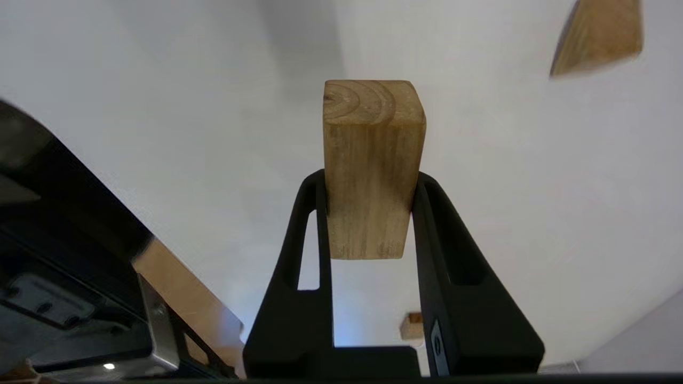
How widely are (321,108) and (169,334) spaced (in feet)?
1.138

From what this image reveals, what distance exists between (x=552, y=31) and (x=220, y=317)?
417mm

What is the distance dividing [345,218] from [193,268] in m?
0.245

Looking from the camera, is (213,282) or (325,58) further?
(213,282)

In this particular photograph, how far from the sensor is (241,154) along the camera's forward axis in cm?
21.6

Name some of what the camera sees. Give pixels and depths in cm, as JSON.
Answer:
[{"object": "arched block", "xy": [370, 165], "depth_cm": 10.0}]

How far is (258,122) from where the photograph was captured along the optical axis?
199 mm

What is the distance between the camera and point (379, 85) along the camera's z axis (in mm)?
105

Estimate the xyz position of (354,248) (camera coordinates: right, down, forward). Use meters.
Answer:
(0.003, 0.019, 0.124)

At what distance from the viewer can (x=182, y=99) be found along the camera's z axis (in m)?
0.184

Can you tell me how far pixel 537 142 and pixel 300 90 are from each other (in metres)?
0.163

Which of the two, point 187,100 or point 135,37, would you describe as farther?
point 187,100

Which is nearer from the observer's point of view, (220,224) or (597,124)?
(597,124)

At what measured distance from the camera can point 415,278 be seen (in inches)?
14.37

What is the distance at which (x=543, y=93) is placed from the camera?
0.666 ft

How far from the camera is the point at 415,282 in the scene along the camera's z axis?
0.372 meters

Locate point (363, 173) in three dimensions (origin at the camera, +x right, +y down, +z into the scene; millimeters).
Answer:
(5, -7, 102)

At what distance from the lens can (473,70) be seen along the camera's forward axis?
0.187 meters
